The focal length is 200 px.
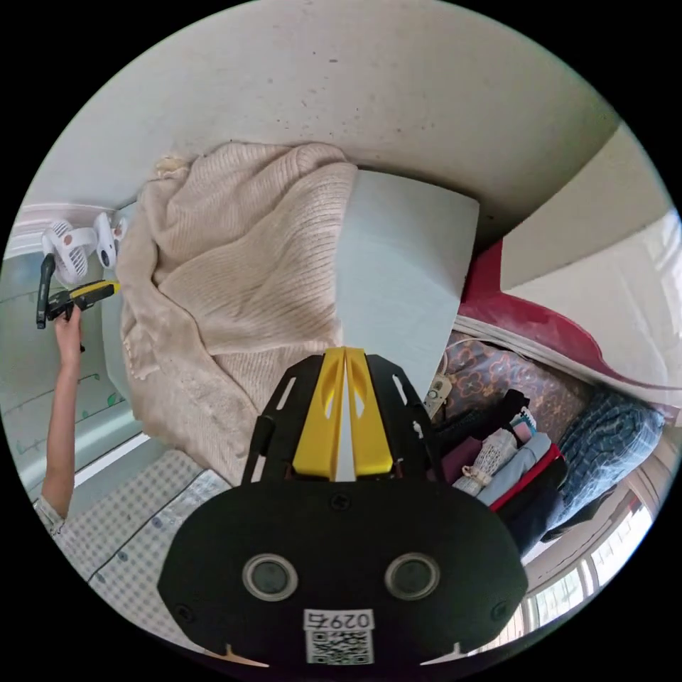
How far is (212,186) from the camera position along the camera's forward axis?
182 millimetres
